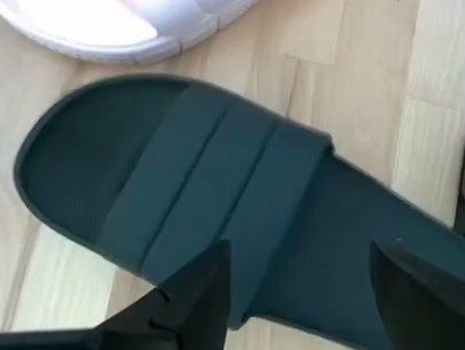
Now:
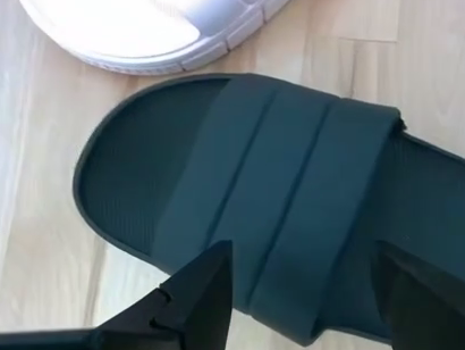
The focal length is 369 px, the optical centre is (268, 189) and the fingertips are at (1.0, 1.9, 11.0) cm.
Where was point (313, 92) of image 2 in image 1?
[262, 111]
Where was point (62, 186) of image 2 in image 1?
out of view
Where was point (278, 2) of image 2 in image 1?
[233, 15]
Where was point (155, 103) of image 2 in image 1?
[109, 98]
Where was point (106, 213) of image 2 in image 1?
[49, 199]
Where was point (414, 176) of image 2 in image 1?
[335, 187]
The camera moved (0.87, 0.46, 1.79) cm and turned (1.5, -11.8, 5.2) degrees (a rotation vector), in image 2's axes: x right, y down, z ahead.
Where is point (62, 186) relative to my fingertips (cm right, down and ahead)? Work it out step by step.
In image 1: out of view, so can't triangulate
Estimated depth ≈ 19.0 cm
Right of the camera = (x - centre x) * depth / focal length = (62 - 268) * 19.0 / 369 = -10.6 cm
Down from the camera = (y - centre y) * depth / focal length = (186 - 189) * 19.0 / 369 = -0.2 cm
From the fingertips = (right, down, depth) - fingertips = (-10.6, -0.2, 19.0) - (1.0, 1.9, 11.0) = (-11.6, -2.1, 8.0) cm
Between the fingers? no
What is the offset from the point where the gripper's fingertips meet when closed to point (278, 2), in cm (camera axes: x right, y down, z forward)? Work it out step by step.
In image 1: (233, 15)
Lens distortion: small
Corrected for the turn = (233, 15) rotated by (-1.5, 11.8, -5.2) degrees = (294, 27)
Shift in y = 27 - 2 = 25 px
Pixels from centre = 27 - 189 = -162 px
Depth = (focal length * move down - pixels from centre * move ahead) / shift = (369 * 0.46 - (-162) * 1.79) / 25 = (169.74 - (-289.98)) / 25 = 459.72 / 25 = 18.4 cm
Right of the camera = (x - centre x) * depth / focal length = (278 - 268) * 18.4 / 369 = 0.5 cm
Down from the camera = (y - centre y) * depth / focal length = (2 - 189) * 18.4 / 369 = -9.3 cm
From the fingertips = (right, down, depth) - fingertips = (0.5, -9.3, 18.4) - (1.0, 1.9, 11.0) = (-0.5, -11.2, 7.4) cm
Between the fingers? no
